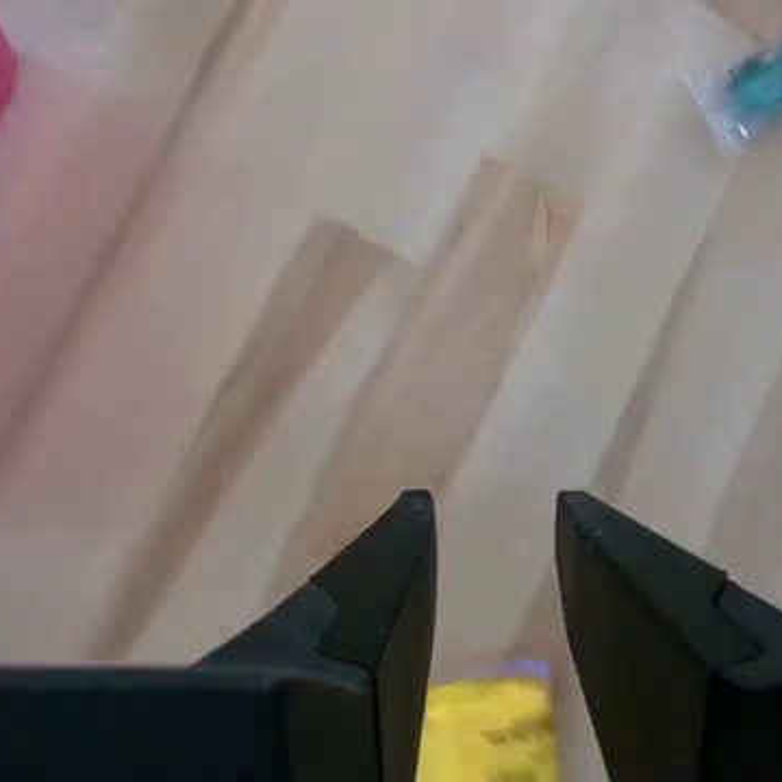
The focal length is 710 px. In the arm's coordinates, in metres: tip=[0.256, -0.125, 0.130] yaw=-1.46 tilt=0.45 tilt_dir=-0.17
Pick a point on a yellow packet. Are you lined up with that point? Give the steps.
Yellow packet: pixel (487, 717)
Going straight down, the gripper lands at: (411, 486)
Gap right in the picture ≈ 0.024 m
Gap up in the picture ≈ -0.074 m
Picture right, in the arm's axes = (cos(yaw), sin(yaw)) = (cos(-1.46), sin(-1.46)) = (0.111, -0.994)
Picture up, in the arm's axes = (-sin(yaw), cos(yaw)) = (0.994, 0.111)
Move = gap right × picture right + gap up × picture up = 0.024 × (0.111, -0.994) + (-0.074) × (0.994, 0.111) = (-0.071, -0.032) m
New position = tip + move = (0.256, -0.125) + (-0.071, -0.032) = (0.185, -0.157) m
Length of the move = √((-0.071)² + (-0.032)²) = 0.078 m
Lined up (within 0.02 m)? 0.078 ≥ 0.02, so no
